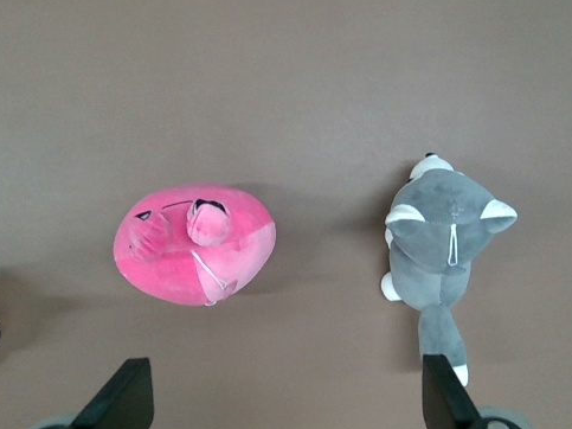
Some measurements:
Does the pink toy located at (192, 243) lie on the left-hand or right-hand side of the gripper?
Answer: Left
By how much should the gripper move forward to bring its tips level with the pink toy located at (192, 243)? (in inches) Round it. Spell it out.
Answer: Twelve inches
